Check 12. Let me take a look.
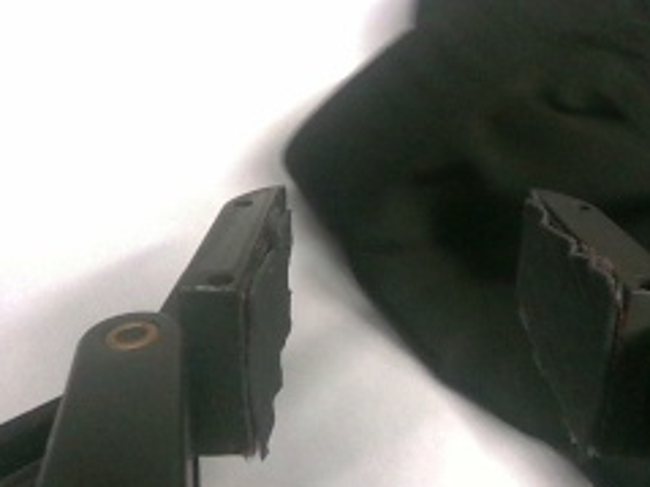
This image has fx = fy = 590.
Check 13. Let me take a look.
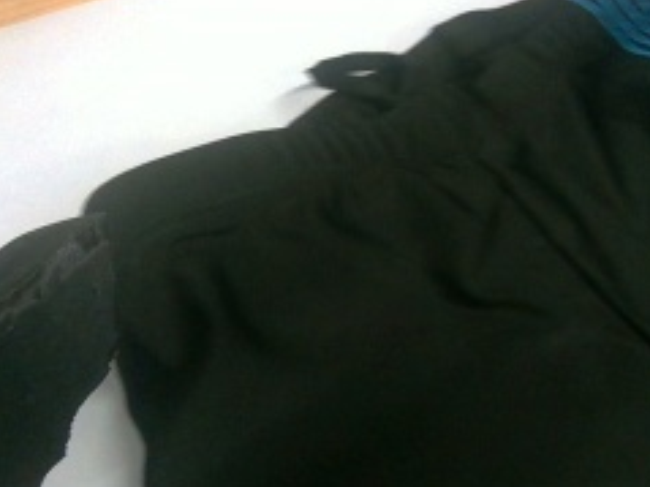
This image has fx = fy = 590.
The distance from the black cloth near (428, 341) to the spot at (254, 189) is 8.0 cm.
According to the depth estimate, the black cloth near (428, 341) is 18.4 cm from the camera.
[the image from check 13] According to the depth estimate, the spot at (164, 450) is 16.3 cm from the camera.
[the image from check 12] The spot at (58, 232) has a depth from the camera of 14.5 cm.
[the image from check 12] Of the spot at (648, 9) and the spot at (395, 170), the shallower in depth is the spot at (395, 170).
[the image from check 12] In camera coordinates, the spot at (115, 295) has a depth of 14.2 cm.
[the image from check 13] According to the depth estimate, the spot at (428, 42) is 25.3 cm from the camera.
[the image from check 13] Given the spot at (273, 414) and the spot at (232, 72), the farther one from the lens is the spot at (232, 72).
